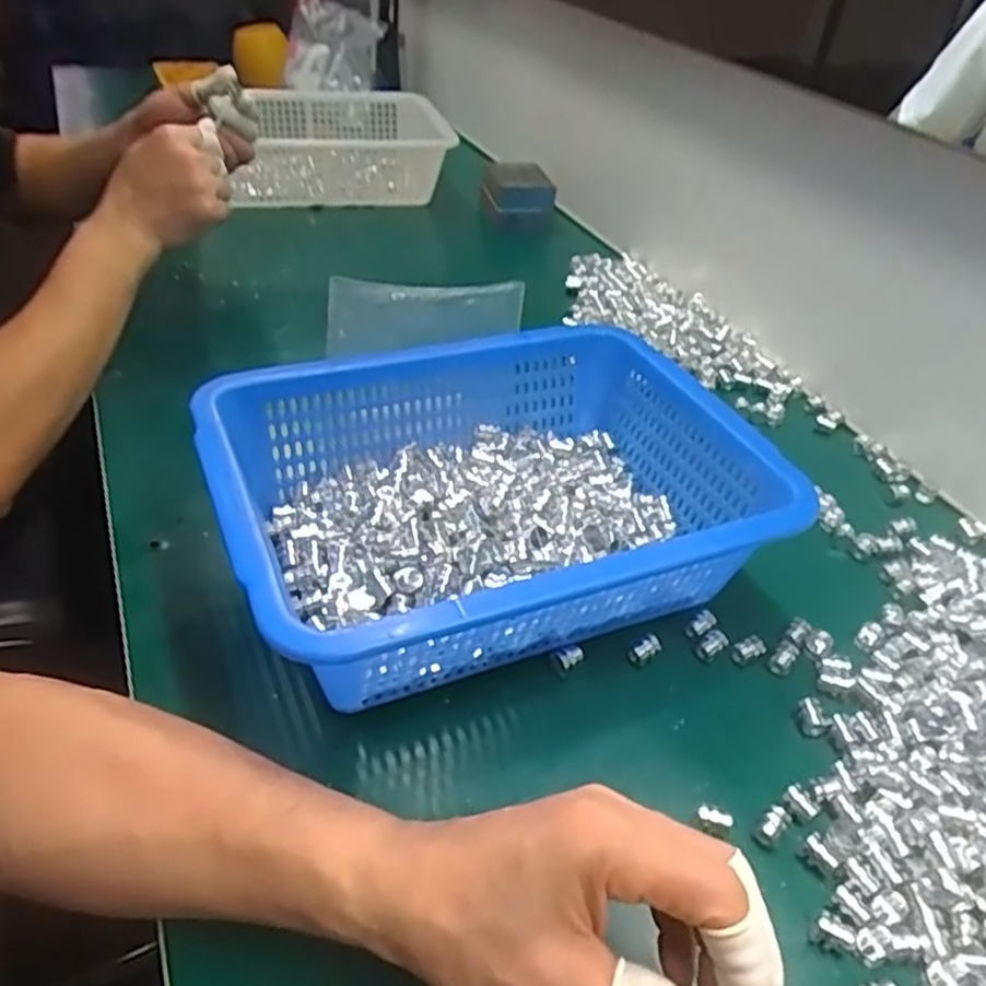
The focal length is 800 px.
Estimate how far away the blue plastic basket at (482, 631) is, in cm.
47.4
